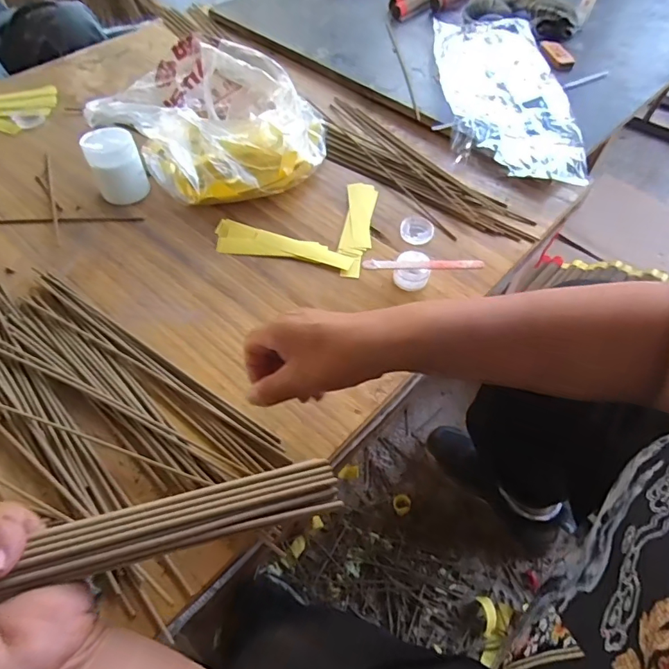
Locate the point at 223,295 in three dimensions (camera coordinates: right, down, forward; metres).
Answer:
(-0.114, -0.040, 0.464)

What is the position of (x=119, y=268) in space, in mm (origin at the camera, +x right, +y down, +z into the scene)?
(-227, -70, 479)

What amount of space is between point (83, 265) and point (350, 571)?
1.866ft

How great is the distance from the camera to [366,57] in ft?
2.38

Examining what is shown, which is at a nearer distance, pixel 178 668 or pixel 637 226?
pixel 178 668

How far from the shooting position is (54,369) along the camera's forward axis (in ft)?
1.30

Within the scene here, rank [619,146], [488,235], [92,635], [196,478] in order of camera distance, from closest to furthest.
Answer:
[92,635] → [196,478] → [488,235] → [619,146]

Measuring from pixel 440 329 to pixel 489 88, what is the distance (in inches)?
19.73

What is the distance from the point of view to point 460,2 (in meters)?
0.83

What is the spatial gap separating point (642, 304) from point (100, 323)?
1.447 ft

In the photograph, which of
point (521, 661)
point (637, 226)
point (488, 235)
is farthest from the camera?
point (637, 226)

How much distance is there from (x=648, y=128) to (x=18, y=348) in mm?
1621

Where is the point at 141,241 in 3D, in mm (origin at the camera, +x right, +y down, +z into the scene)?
(-213, -103, 502)

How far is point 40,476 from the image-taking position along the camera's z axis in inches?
13.79

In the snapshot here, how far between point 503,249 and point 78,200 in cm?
49.8

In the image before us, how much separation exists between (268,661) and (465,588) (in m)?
0.52

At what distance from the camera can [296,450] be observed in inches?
14.60

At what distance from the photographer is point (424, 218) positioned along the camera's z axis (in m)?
0.53

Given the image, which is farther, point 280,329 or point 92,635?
point 280,329

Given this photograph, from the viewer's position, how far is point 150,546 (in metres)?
0.20

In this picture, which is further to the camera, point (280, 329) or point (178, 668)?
point (280, 329)

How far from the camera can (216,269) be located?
483mm

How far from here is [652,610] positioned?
0.575ft
